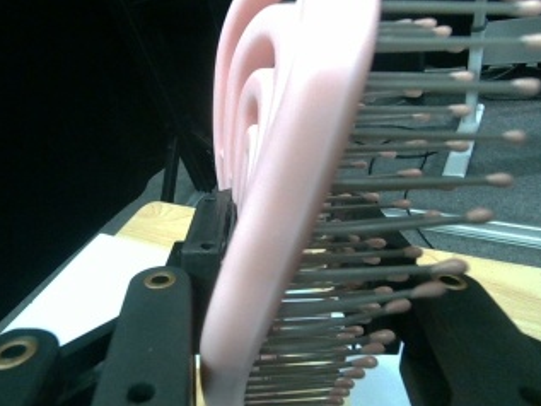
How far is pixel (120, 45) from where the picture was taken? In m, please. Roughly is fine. Around 1.21 m
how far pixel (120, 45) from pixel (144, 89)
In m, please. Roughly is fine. Around 0.17 m
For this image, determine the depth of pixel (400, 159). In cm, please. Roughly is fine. Around 149 cm
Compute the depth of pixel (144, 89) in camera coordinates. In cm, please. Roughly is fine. Around 134 cm
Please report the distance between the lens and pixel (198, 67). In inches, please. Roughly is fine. Around 55 in
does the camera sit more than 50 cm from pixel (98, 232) Yes
